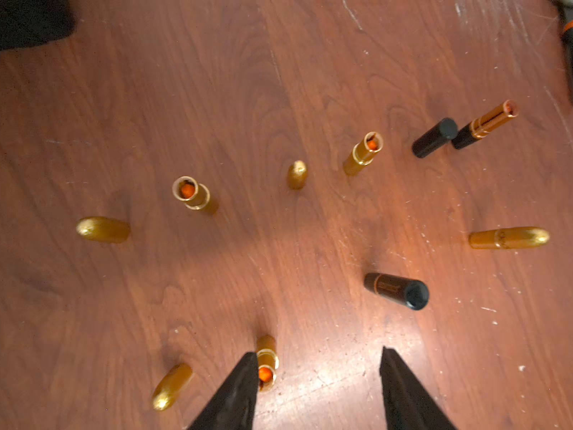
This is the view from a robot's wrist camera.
Q1. How long is a straight line from the fingertips to the gold cap near (99,229)? Tell me briefly.
A1. 193 millimeters in a straight line.

